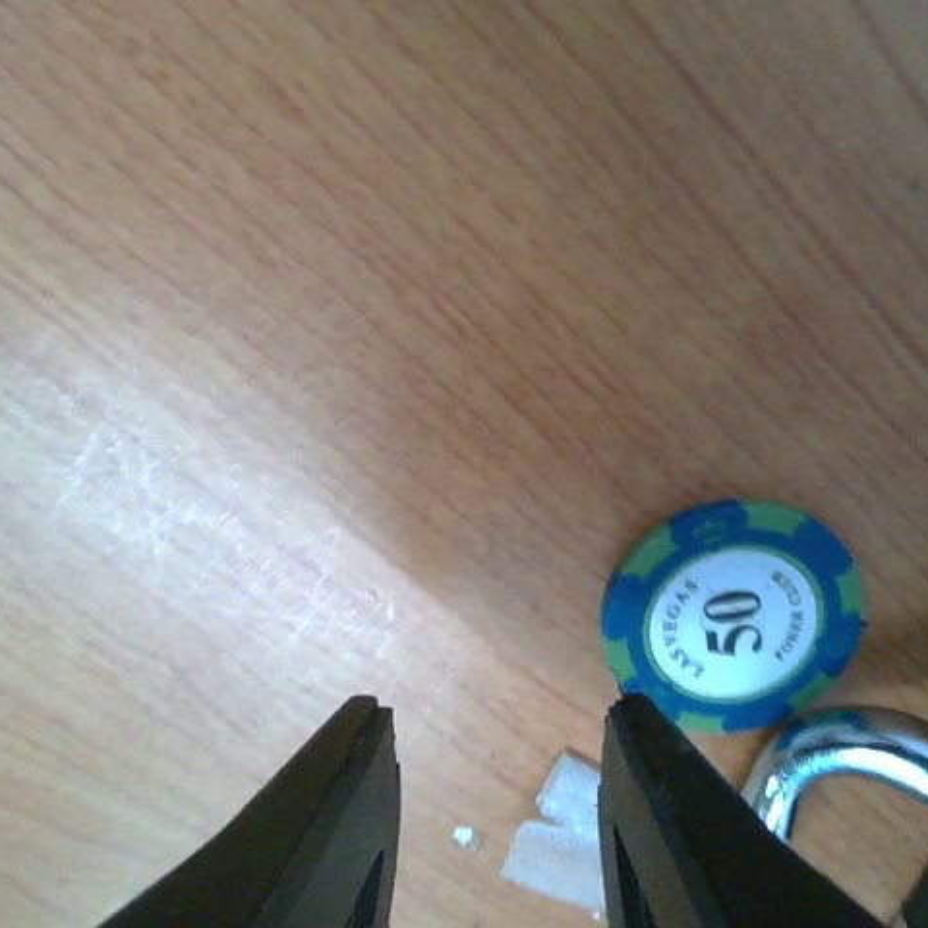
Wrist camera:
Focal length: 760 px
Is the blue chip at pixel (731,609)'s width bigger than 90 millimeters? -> No
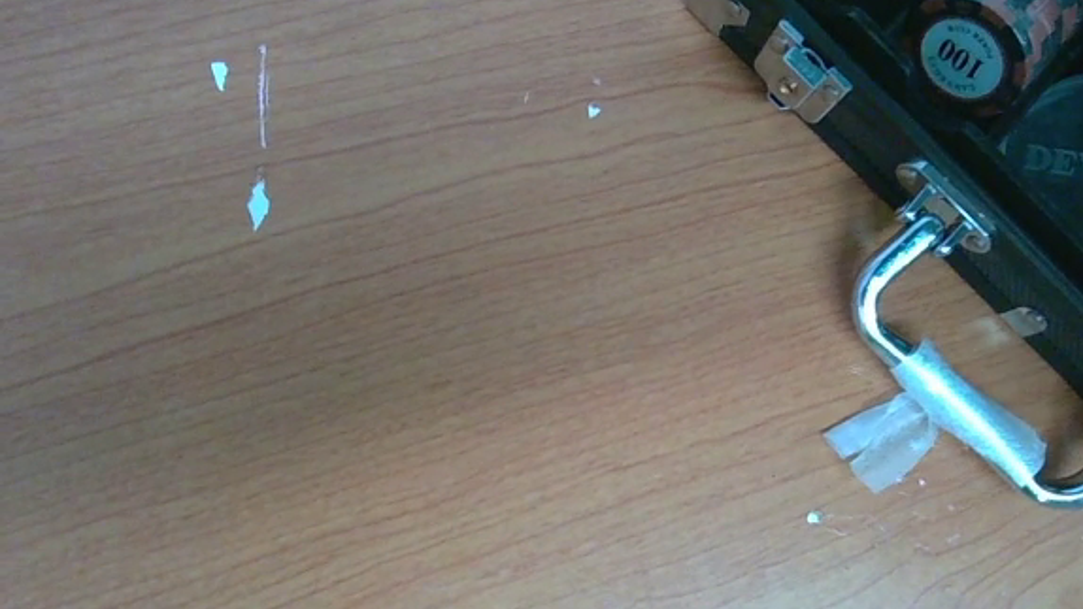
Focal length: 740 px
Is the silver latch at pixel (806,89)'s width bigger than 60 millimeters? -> No
